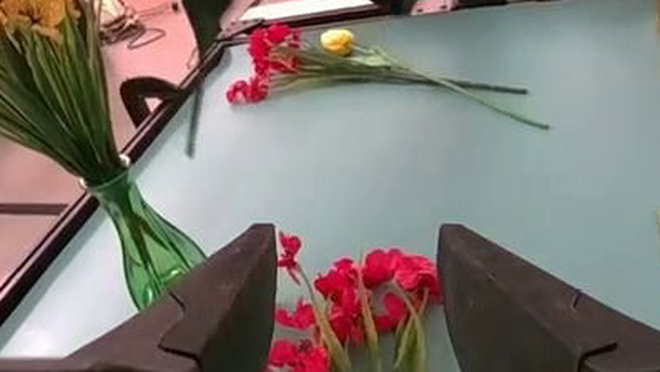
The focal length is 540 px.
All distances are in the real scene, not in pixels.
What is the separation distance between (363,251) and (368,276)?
0.04m

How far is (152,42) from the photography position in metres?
3.42

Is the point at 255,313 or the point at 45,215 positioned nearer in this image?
the point at 255,313

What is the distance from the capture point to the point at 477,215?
0.42m

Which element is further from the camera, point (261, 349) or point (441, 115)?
point (441, 115)

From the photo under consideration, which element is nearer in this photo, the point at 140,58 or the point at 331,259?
the point at 331,259

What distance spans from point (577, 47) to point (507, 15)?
0.12 m

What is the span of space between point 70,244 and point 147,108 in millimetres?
250

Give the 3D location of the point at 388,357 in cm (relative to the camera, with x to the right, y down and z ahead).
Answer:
(3.6, 10.7, 34.4)

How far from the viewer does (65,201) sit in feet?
7.49

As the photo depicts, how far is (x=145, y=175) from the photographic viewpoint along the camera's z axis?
1.931 feet

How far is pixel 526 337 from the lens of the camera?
0.238ft

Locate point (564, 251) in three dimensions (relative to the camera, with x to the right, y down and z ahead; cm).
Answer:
(16.0, 4.4, 37.3)

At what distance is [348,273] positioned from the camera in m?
0.39

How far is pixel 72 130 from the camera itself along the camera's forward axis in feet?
0.89

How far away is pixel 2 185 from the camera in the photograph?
8.362 ft

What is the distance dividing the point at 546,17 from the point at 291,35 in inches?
12.25

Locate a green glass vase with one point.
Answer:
[148,249]
